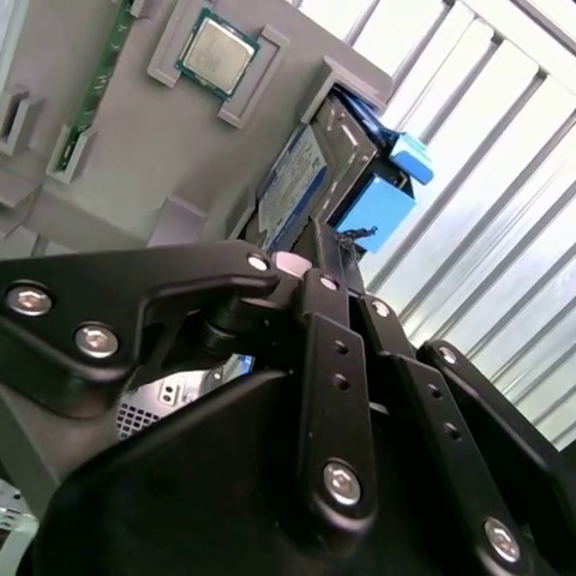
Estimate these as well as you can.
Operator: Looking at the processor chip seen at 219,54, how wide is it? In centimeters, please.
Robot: 3.5cm
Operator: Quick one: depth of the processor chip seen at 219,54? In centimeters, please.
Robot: 27.4cm
